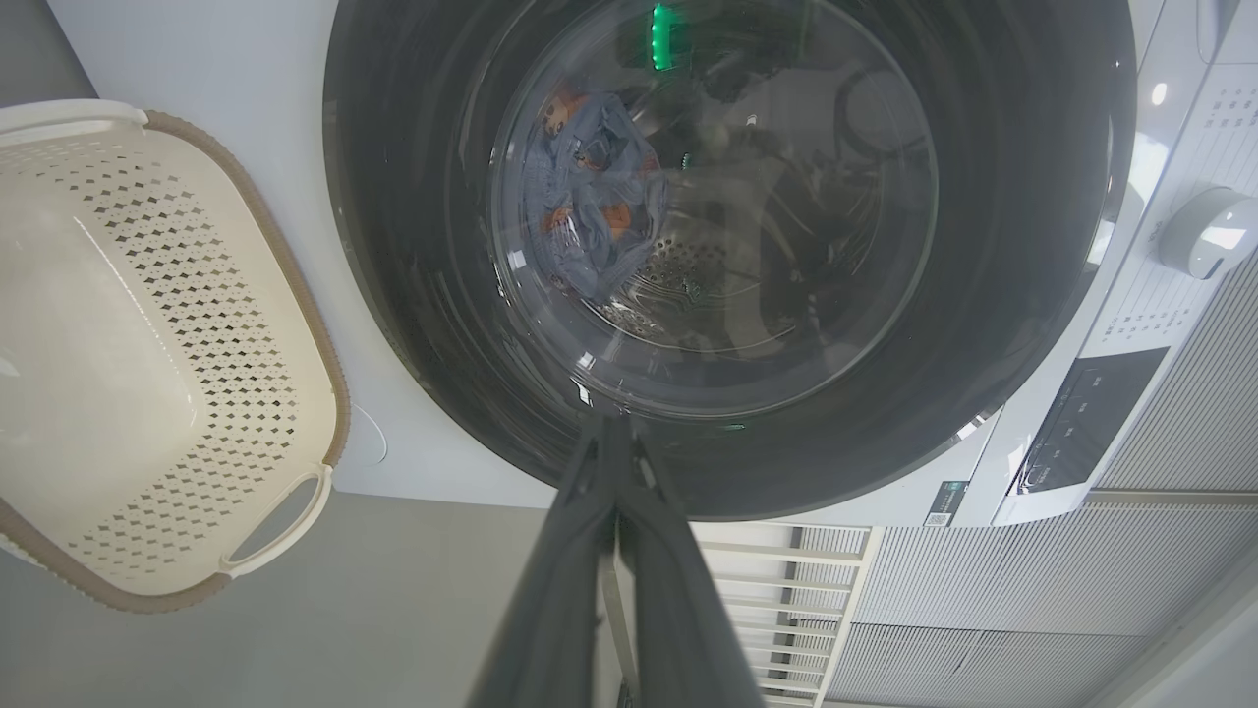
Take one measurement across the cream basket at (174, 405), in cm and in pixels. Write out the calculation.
Real span ≈ 30.3 cm
Endpoints: (174, 118), (174, 609)
Span in pixels = 609 - 118 = 491 px
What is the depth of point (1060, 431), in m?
0.358
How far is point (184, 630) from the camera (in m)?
0.387
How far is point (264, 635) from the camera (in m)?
0.461
